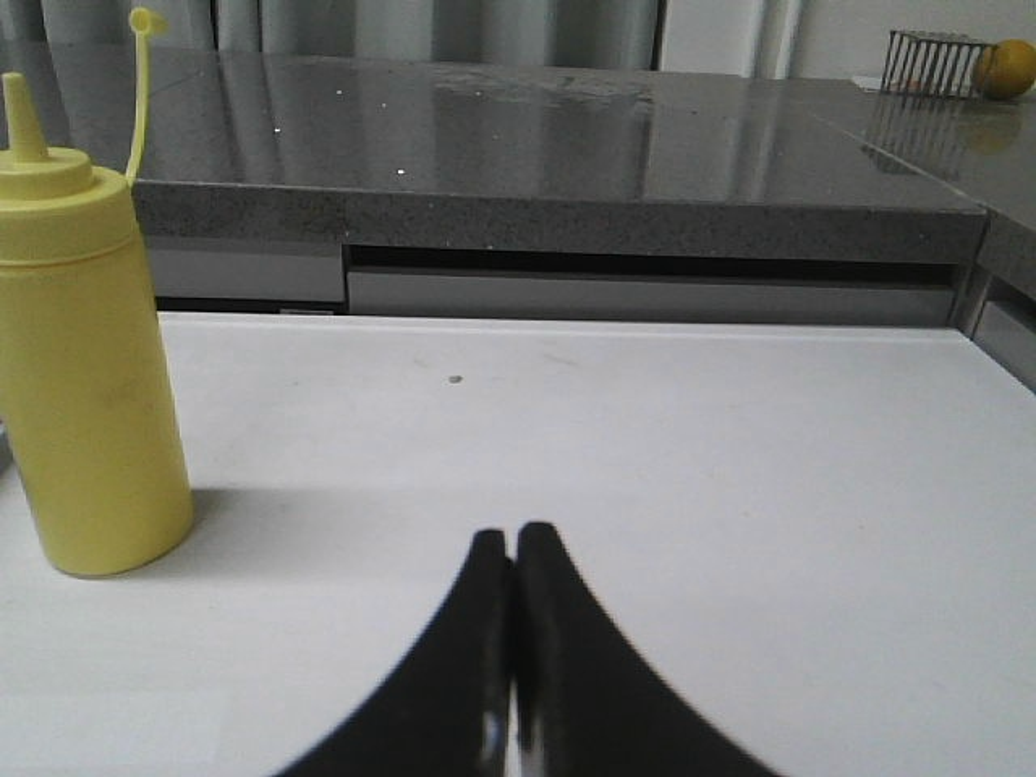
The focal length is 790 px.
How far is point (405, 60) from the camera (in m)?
1.075
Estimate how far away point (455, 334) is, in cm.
56.8
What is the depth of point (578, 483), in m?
0.419
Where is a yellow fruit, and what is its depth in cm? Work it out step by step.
Position in the image: (1007, 68)
Opposite edges: (1006, 41), (1006, 99)
Apparent size = 99 − 41 = 58 px
Real size ≈ 6.9 cm
Depth = focal length × real size ÷ apparent size = 790 × 6.9 ÷ 58 = 94.0 cm
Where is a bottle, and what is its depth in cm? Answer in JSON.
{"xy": [91, 356], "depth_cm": 30.0}
